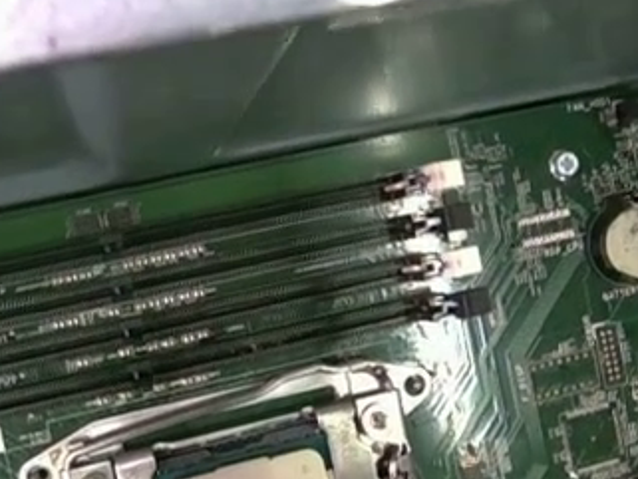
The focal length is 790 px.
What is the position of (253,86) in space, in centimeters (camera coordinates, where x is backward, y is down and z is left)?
(-11.8, -2.3, 1.0)

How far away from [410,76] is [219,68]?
0.048 metres

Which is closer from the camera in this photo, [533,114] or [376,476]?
[376,476]

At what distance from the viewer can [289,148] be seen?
0.638ft

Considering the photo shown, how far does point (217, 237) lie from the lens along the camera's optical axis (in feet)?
0.629

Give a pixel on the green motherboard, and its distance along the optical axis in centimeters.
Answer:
[575, 446], 21.3 centimeters

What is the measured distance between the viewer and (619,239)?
0.212 meters

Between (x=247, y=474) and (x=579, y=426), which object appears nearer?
(x=247, y=474)

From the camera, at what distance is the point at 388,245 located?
0.199 meters

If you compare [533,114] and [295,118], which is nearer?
[295,118]

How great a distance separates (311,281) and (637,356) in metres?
0.093

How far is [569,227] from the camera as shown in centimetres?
21.6

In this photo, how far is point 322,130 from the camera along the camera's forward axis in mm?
187

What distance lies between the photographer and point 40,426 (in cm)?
18.2

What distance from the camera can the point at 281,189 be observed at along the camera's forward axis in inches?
7.73

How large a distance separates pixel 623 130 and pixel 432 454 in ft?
0.331

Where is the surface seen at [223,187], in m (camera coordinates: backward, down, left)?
(-0.193, -0.013, 0.024)

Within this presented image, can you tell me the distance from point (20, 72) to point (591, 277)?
7.75 inches
